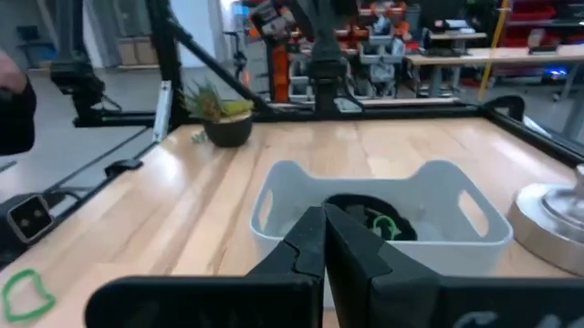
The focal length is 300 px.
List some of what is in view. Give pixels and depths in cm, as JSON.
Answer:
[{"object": "bin", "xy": [274, 205], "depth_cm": 31.4}]

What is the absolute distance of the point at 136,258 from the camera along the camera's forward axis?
0.31 m

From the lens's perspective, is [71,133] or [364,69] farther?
[71,133]

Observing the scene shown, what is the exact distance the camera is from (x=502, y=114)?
2.067 feet

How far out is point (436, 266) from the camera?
0.21 meters

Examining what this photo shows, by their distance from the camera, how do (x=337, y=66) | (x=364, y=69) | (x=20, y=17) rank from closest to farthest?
(x=337, y=66)
(x=364, y=69)
(x=20, y=17)

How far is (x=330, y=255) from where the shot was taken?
8.8cm

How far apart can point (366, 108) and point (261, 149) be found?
0.30 m

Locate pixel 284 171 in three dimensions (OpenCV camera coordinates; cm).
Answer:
(-1.0, 0.7, 32.7)

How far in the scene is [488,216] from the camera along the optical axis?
233 millimetres

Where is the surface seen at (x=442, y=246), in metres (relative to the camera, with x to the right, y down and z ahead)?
(0.103, 0.056, 0.203)

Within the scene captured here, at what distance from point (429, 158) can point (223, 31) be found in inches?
184.27

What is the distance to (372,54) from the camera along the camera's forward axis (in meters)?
2.09

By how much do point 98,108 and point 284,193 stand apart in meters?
0.67

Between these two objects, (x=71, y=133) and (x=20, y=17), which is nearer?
(x=71, y=133)

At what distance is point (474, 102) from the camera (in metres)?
0.70

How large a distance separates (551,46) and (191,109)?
2783 millimetres

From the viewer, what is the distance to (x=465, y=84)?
3510 millimetres
